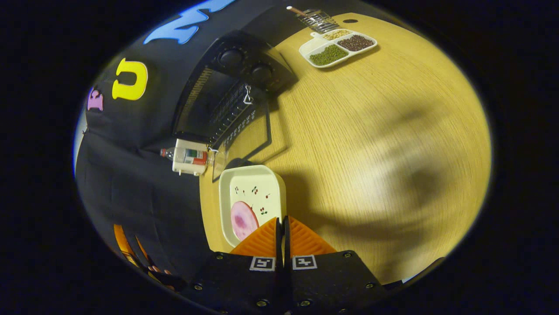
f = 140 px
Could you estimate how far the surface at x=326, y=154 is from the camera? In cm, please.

18.6

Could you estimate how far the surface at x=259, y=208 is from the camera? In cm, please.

17.5

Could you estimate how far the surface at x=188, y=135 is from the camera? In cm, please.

32.6

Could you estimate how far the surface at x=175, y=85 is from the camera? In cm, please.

40.3

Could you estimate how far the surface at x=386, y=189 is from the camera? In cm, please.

12.2

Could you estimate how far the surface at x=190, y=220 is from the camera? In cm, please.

92.9

